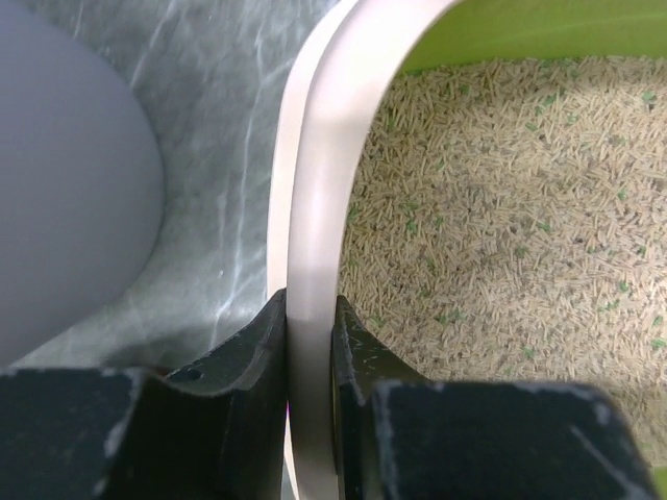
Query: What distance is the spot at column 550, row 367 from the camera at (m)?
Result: The spot at column 550, row 367 sits about 0.245 m away.
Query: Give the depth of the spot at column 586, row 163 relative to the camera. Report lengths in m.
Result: That's 0.218 m.
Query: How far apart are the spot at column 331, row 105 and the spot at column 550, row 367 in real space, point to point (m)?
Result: Close to 0.225 m.
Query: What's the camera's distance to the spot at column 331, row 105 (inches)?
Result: That's 3.8 in.
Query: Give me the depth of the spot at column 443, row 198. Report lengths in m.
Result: 0.231 m or so.
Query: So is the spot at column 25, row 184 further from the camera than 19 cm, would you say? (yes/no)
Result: no
